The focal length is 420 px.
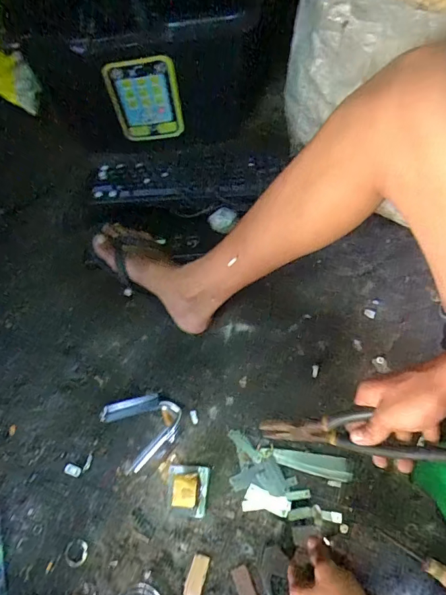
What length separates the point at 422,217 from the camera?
406 millimetres

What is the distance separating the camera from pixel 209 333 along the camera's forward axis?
2.369 feet

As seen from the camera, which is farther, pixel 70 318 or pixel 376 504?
pixel 70 318

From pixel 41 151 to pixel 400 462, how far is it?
0.856 metres

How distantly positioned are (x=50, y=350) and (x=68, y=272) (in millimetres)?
150

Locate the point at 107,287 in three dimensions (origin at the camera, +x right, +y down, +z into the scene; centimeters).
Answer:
(-20.9, -1.9, 75.4)

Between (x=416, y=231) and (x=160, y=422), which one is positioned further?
(x=160, y=422)

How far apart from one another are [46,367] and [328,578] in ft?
1.746

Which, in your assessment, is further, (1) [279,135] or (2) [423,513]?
(1) [279,135]

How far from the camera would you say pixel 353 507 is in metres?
0.598

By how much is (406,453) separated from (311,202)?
0.953ft

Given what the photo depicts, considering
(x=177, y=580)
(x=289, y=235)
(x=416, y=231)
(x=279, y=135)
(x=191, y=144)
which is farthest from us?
(x=279, y=135)

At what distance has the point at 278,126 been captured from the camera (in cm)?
97.5

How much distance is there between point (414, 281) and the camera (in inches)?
29.06

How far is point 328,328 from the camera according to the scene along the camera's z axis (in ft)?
2.370

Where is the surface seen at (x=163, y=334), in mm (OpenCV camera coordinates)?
(-102, 64, 712)

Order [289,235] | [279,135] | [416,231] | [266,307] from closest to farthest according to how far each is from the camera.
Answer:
[416,231]
[289,235]
[266,307]
[279,135]

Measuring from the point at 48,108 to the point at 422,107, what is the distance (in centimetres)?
74.2

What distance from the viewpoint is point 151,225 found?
770 mm

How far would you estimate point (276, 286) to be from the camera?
2.474 ft

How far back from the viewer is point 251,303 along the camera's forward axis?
0.742 m

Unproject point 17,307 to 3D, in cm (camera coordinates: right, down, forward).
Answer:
(-38.1, 1.9, 77.0)

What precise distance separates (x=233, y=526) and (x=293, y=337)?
0.306m
